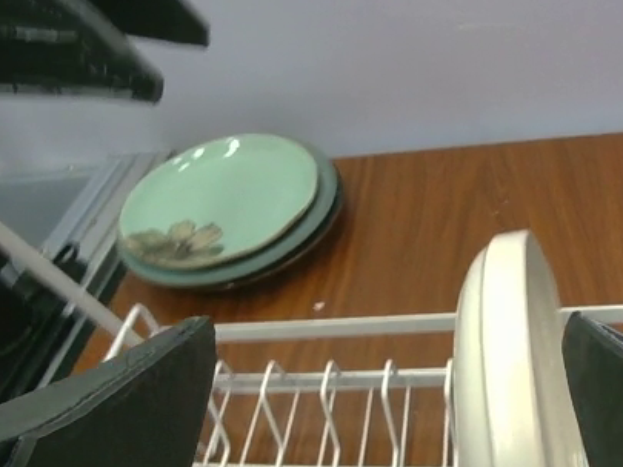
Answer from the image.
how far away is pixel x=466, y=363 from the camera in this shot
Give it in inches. 7.3 inches
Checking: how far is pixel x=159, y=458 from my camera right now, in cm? 11.7 centimetres
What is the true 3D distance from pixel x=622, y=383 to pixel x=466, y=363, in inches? 3.3 inches
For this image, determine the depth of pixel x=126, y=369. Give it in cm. 10.9 centimetres
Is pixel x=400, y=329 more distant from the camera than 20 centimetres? Yes
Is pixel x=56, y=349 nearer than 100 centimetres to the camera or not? Yes
